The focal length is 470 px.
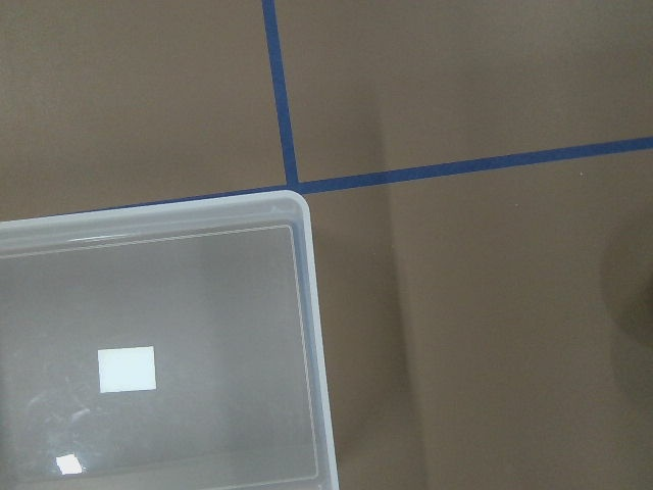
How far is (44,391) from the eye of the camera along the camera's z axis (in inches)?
15.35

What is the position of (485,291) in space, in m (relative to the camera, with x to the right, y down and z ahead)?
(0.133, 0.037, 0.398)

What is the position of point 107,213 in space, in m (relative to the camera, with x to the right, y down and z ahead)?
(-0.134, -0.021, 0.290)

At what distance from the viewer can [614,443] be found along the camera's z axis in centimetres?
40.2

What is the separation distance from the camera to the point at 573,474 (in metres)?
0.401

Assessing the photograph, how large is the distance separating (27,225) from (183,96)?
164 millimetres

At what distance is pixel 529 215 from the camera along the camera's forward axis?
39.9cm

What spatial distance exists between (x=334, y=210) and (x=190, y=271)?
5.07 inches

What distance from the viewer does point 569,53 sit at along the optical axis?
398 mm

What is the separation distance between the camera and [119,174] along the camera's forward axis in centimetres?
39.0

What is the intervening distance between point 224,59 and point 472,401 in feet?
1.153

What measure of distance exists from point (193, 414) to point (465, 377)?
0.751ft

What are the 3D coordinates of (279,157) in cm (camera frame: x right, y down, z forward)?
(-4.0, -7.5, 39.4)

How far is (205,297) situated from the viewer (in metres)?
0.392

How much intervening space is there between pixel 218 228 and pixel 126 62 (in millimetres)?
156

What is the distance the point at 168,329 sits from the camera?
39.1 centimetres

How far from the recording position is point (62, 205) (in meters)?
0.389

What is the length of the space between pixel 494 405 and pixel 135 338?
0.304 meters
